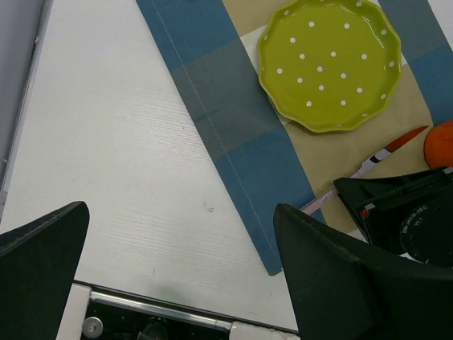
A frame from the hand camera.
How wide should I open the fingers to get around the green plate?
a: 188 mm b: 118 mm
a: 188 mm
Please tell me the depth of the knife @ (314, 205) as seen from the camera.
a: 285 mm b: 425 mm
b: 425 mm
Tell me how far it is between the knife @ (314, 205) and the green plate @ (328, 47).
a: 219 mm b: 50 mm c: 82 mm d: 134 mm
a: 219 mm
